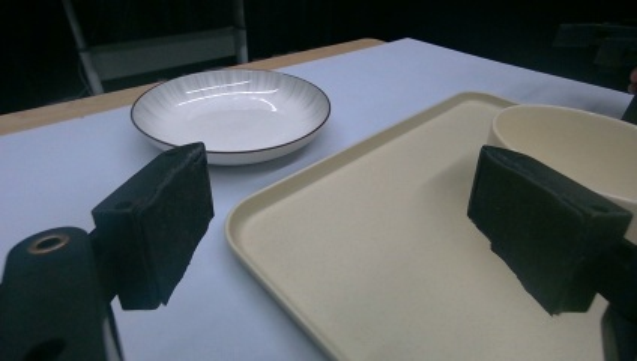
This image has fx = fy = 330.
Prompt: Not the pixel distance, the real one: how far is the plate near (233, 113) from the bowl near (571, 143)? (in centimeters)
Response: 30.7

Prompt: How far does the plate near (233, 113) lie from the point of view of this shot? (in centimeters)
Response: 34.7

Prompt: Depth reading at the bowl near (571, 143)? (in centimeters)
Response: 25.3

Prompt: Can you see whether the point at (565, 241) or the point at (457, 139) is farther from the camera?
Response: point at (457, 139)

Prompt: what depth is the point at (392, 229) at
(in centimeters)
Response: 22.7

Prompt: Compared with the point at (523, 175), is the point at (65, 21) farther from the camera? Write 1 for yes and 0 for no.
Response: 1

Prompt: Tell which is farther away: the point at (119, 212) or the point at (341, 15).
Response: point at (341, 15)

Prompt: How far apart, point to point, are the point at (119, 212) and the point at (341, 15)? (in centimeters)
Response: 148.3

